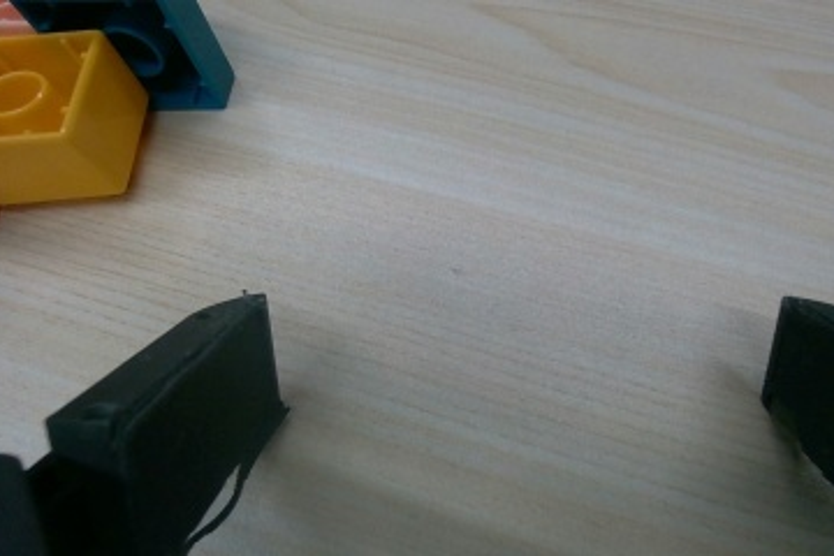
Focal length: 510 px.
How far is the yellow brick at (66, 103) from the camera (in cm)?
11.0
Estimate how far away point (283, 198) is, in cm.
11.8
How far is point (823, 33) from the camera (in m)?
0.14
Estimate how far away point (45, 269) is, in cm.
11.0
